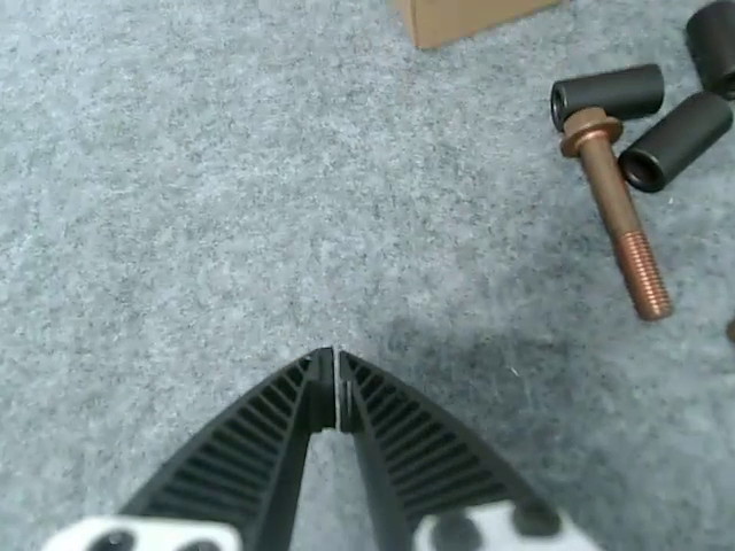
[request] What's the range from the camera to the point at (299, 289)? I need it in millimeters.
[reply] 187mm
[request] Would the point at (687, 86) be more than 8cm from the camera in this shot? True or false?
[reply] true
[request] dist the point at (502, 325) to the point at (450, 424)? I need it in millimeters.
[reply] 76mm
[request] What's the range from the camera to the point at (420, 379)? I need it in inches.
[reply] 6.5in
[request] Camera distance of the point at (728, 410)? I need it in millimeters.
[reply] 148mm
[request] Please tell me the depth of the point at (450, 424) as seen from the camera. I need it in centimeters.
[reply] 9.9cm
